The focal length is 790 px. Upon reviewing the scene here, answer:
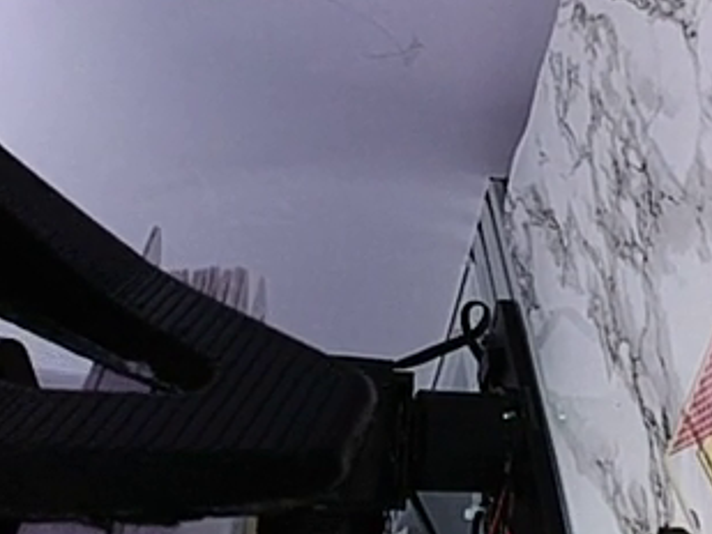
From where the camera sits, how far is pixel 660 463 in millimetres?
295

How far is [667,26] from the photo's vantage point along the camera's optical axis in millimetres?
316

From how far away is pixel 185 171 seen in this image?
1.957 feet

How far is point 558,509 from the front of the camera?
0.398 m

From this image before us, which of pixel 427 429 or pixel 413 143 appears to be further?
pixel 413 143

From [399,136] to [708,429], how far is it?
1.294ft

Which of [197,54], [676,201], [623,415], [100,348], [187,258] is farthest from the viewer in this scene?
[187,258]

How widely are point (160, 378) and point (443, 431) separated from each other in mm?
383

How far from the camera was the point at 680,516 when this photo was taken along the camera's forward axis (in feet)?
0.898

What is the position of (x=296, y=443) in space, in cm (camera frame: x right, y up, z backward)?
(-0.5, -1.5, -6.7)

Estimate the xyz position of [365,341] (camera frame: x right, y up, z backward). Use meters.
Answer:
(0.008, -0.068, -0.721)

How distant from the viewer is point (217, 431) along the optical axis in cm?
6.8

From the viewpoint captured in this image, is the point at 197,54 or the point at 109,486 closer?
the point at 109,486

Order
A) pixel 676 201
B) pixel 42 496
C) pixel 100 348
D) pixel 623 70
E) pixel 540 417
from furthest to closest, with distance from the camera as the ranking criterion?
pixel 540 417 > pixel 623 70 > pixel 676 201 > pixel 100 348 > pixel 42 496

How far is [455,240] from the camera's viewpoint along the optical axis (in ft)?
2.143

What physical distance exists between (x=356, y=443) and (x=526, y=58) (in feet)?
1.694

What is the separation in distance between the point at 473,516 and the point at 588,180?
0.891 feet

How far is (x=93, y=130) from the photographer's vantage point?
569mm

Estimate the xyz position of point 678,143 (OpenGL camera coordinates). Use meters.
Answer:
(0.132, 0.048, -0.303)

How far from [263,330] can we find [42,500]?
0.029m

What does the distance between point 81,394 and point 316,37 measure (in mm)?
488

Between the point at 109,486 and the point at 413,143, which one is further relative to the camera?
the point at 413,143

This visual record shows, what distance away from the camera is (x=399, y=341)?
723 mm
